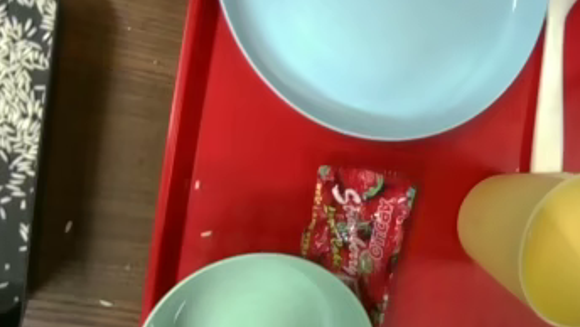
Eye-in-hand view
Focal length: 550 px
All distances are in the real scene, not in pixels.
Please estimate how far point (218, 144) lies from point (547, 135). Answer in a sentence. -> Measured in 3D, the distance from point (218, 144) to point (547, 135) is 19.6 centimeters.
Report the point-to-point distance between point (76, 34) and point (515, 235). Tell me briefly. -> The Euclidean distance from point (76, 34) to point (515, 235) measures 23.6 centimeters.
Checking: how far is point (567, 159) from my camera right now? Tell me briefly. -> The camera sees point (567, 159) at a depth of 33.1 centimeters.
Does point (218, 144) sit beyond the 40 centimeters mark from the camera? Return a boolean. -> False
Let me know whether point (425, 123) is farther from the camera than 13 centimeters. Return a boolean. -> True
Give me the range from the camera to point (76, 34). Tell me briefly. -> Point (76, 34) appears at a camera distance of 28.5 centimeters.
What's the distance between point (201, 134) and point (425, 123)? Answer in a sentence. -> The actual distance between point (201, 134) and point (425, 123) is close to 12.2 centimeters.
